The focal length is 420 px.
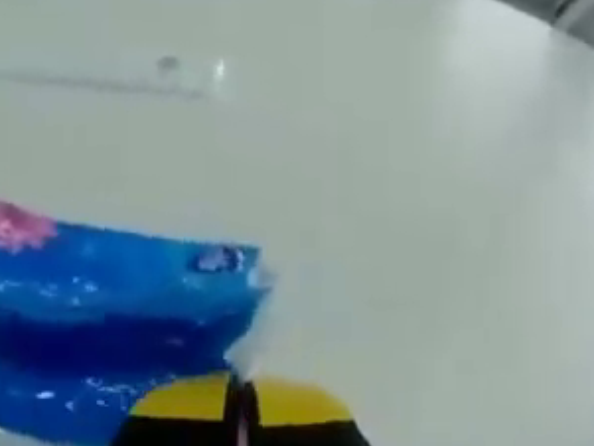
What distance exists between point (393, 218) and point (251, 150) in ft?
0.280

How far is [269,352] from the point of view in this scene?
15.3cm

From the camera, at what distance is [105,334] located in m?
0.112

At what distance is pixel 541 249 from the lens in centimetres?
22.6

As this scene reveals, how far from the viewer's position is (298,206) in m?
0.207

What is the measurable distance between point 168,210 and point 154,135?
5.8 centimetres

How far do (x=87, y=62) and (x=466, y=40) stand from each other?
1.429ft

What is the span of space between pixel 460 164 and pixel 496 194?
31mm

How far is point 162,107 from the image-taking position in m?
0.240

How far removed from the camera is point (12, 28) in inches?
11.16

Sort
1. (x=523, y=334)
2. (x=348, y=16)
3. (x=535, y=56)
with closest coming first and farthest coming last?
(x=523, y=334)
(x=348, y=16)
(x=535, y=56)

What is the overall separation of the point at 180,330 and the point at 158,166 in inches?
4.46

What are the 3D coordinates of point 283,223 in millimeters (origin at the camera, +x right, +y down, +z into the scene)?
(-6, 0, 197)

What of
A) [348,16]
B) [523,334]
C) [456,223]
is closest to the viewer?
[523,334]

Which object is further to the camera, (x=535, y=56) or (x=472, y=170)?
(x=535, y=56)

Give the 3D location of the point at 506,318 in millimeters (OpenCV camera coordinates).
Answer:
(105, 48, 187)

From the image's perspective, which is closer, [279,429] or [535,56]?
[279,429]

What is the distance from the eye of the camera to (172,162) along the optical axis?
210 mm

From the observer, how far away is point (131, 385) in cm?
11.6

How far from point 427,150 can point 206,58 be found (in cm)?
17.3

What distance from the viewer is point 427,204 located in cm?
23.0

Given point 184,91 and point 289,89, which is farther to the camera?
point 289,89

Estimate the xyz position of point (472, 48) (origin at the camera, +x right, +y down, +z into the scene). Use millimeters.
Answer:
(218, -203, 443)
